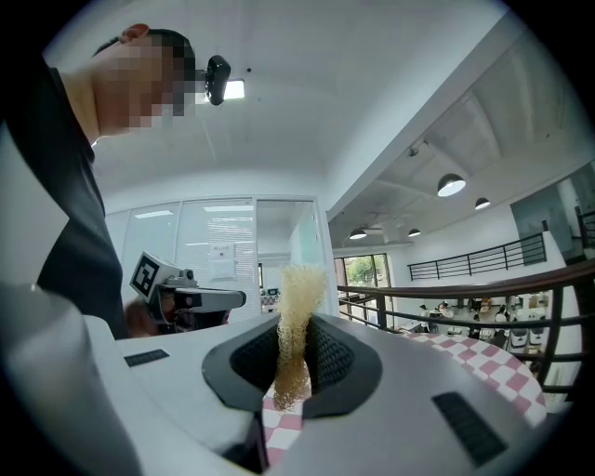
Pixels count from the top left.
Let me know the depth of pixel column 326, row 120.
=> Its depth is about 1.674 m.
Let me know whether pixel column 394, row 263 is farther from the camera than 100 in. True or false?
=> True.
